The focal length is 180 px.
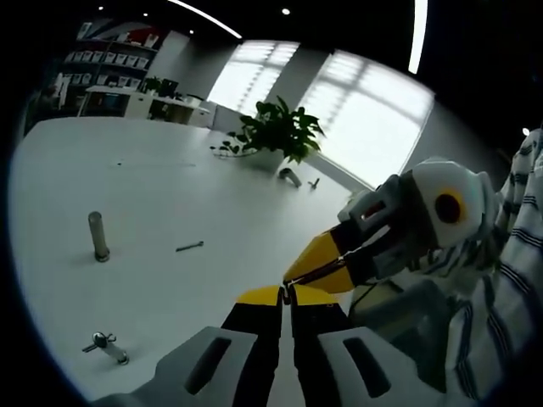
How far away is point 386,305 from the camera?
235 mm

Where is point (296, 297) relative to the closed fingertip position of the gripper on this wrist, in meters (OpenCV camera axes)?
(0.004, -0.007, -0.022)

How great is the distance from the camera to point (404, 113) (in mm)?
1777

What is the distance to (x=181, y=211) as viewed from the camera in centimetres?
30.5

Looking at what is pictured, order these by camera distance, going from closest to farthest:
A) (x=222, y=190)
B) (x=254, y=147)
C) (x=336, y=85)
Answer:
(x=222, y=190) → (x=254, y=147) → (x=336, y=85)

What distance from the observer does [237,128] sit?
1404 millimetres

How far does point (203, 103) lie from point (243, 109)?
1.412 meters

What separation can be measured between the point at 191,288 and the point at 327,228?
1.617ft

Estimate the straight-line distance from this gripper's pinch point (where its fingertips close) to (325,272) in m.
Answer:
0.031

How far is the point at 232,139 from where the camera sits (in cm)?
117.6

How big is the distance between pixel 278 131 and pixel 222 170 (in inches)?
14.06

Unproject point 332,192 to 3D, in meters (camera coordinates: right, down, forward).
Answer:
(0.337, -0.100, 1.214)

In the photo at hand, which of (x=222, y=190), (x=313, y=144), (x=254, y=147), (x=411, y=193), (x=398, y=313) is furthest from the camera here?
(x=313, y=144)

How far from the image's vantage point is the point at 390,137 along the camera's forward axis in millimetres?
1947

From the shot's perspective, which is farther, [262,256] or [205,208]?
[205,208]

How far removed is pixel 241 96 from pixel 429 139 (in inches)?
131.05

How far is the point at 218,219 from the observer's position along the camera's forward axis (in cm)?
35.0

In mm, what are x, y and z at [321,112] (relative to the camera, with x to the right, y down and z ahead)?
(547, -1389, 2323)

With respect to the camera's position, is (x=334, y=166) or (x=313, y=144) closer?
(x=313, y=144)

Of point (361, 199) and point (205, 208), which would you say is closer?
point (361, 199)

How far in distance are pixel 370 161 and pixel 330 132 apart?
2.255ft

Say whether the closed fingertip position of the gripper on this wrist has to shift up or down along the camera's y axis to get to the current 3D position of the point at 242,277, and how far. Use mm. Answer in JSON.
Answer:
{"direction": "down", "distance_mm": 49}

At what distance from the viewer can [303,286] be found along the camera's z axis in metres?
0.110

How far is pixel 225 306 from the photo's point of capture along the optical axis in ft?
0.646

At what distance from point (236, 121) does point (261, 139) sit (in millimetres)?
776

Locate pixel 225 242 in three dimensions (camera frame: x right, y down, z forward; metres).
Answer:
(-0.103, 0.063, 0.302)

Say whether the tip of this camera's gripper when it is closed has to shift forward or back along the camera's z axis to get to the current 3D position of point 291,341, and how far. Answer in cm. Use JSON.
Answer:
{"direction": "forward", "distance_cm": 7.5}
